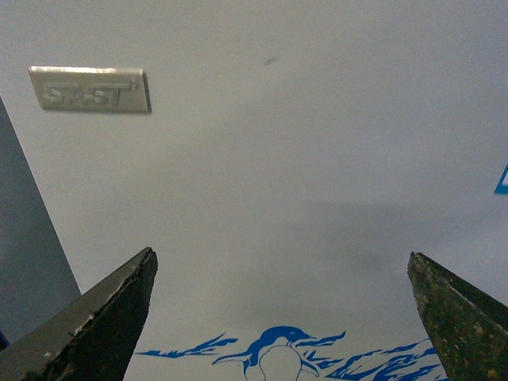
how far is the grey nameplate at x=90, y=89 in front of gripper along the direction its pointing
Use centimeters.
11.7
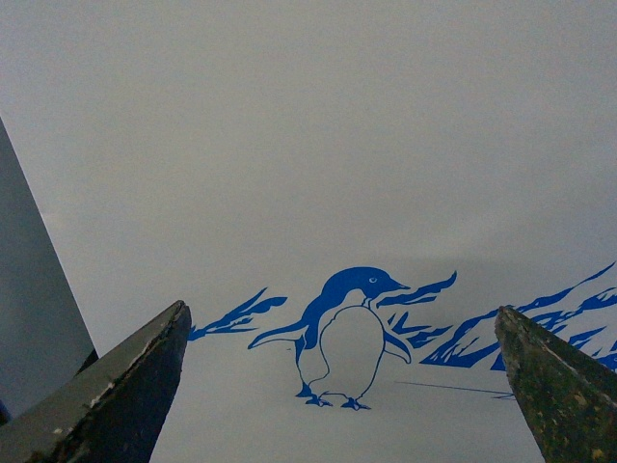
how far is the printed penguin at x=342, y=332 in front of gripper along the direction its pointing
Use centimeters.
10.1
